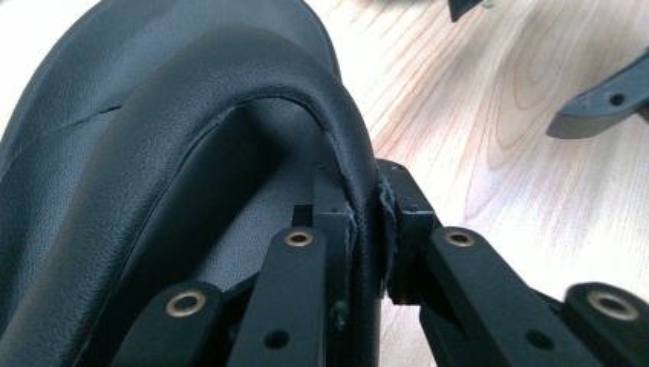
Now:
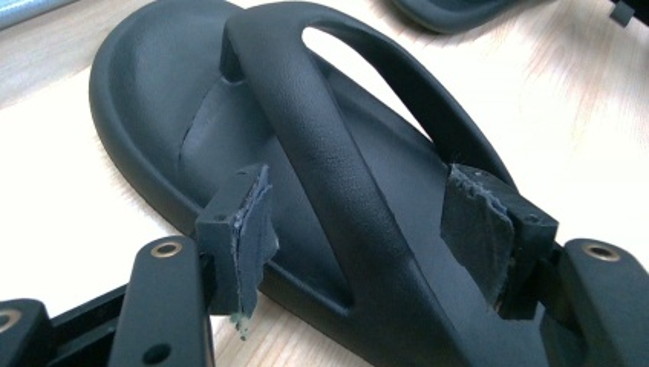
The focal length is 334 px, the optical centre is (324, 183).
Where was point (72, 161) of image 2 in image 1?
out of view
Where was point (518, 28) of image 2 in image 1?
out of view
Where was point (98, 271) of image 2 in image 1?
out of view
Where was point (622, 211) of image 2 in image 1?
[639, 221]
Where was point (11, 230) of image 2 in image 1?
out of view
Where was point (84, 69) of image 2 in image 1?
out of view
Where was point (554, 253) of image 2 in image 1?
on the gripper
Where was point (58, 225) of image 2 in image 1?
out of view
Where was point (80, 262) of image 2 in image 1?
out of view
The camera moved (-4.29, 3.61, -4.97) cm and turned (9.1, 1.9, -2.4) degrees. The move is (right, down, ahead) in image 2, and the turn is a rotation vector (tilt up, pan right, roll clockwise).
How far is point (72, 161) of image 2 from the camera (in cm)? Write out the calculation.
Match in image 1: out of view, so can't triangulate
Estimated depth ~ 14.2 cm
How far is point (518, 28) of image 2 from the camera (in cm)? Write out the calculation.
Match in image 1: out of view, so can't triangulate
Estimated depth ~ 29.1 cm
